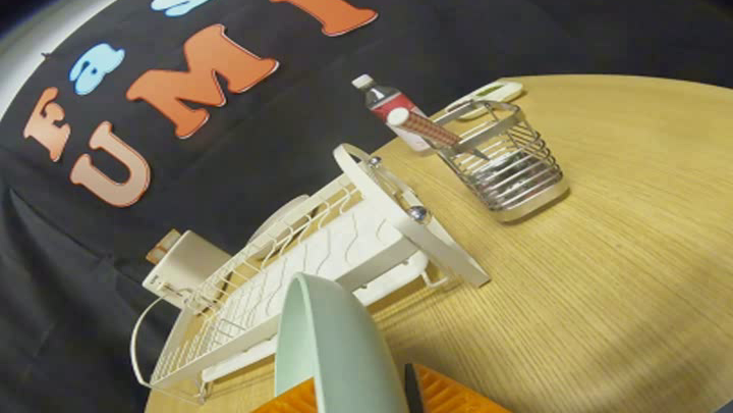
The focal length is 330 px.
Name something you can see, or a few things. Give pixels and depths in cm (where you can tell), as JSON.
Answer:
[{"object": "wooden table", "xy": [623, 282], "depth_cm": 14.3}, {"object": "white wire dish rack", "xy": [309, 263]}, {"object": "red label", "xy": [391, 104]}, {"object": "brown-striped handle", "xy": [425, 130]}, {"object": "beige box", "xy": [183, 267], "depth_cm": 60.1}, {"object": "pale green plate", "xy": [348, 384]}]

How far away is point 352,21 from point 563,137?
567mm

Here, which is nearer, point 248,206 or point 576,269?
point 576,269

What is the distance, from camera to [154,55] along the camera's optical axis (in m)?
0.61

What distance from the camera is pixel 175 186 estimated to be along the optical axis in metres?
0.77

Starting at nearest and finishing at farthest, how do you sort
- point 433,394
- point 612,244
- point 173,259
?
point 433,394 < point 612,244 < point 173,259

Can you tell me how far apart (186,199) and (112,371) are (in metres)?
0.65

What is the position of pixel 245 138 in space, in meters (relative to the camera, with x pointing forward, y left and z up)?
(0.744, 0.282, 0.193)

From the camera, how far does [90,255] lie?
2.643 ft

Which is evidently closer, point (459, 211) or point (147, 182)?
point (459, 211)

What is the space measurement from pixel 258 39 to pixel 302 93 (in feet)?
0.62

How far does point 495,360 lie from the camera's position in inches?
6.14

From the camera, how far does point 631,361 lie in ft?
0.34

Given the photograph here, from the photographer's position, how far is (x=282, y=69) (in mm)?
682

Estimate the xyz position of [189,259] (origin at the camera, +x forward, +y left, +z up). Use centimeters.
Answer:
(62.8, 37.4, -11.6)

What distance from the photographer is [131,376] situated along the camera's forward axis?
27.55 inches

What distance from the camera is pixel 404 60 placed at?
69.6cm

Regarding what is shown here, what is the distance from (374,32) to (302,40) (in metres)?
0.16
